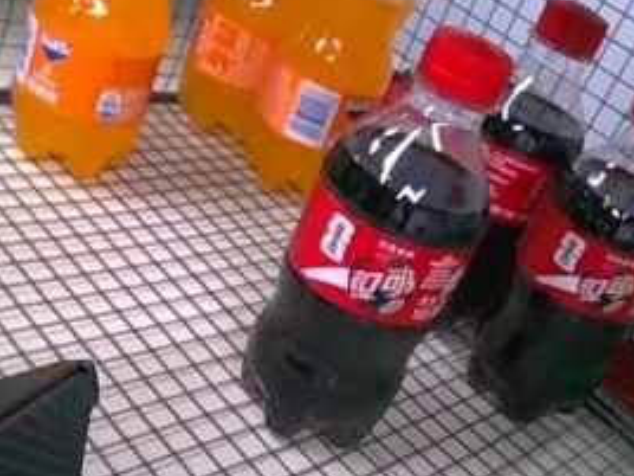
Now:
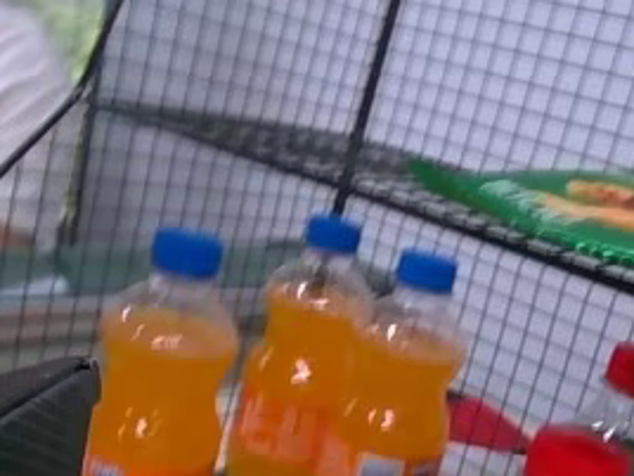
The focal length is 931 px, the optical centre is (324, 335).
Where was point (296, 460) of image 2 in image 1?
[244, 87]
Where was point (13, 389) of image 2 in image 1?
on the gripper
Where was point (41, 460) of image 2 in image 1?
on the gripper
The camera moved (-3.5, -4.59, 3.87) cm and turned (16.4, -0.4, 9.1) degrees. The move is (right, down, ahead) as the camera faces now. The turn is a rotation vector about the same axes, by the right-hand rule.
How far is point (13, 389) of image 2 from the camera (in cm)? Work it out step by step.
In image 1: it moves with the camera, so can't triangulate
Depth by eye ≈ 8.5 cm
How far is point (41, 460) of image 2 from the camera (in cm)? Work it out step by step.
In image 1: it moves with the camera, so can't triangulate
Depth by eye ≈ 8.3 cm
